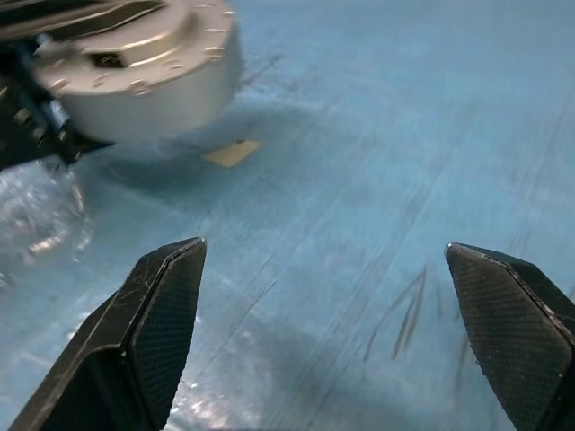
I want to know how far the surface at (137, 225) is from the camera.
18.7 centimeters
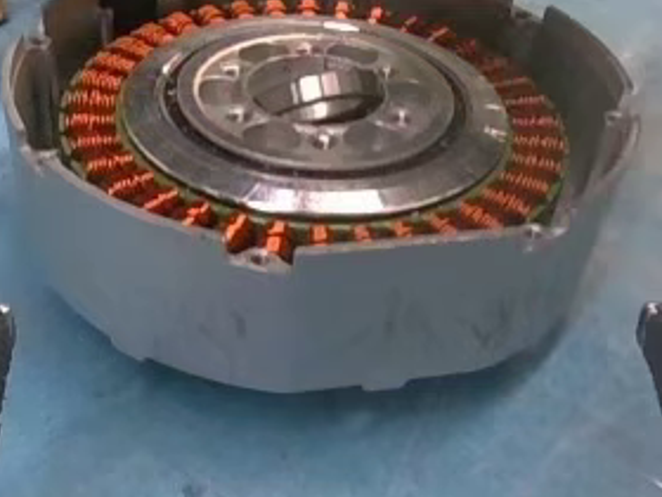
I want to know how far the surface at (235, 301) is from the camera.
11.5 centimeters
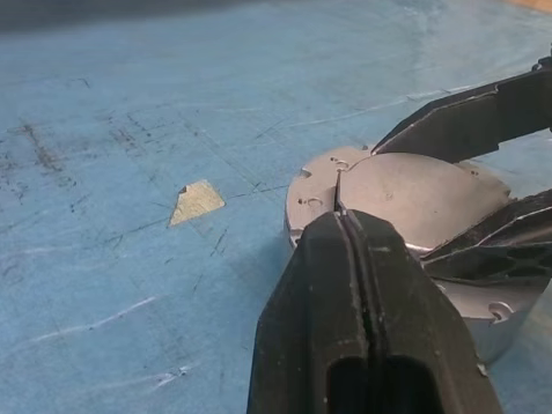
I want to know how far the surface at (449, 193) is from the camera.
15.4 centimeters
